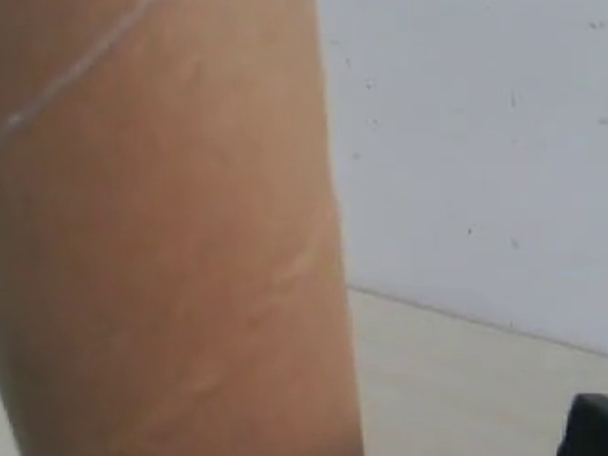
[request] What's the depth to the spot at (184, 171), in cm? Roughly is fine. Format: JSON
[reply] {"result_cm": 9}
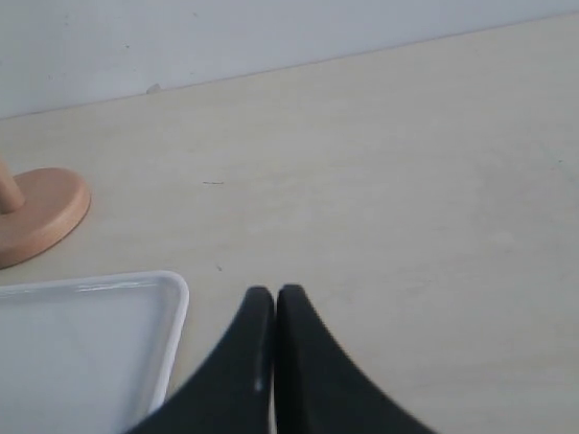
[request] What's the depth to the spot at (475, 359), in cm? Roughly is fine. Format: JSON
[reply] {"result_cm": 30}
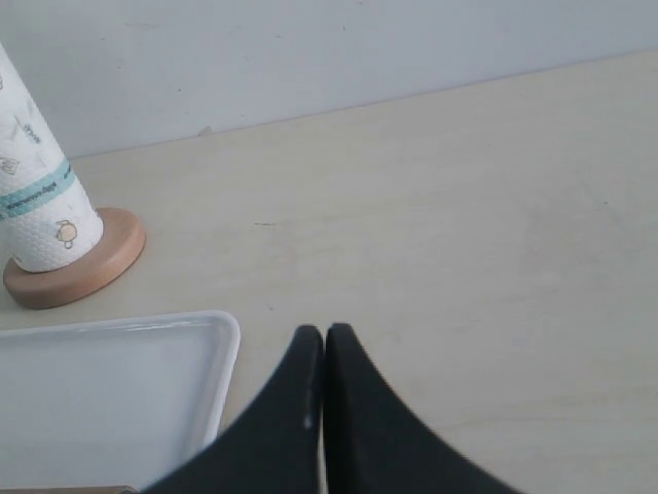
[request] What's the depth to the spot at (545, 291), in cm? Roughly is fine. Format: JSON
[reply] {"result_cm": 35}
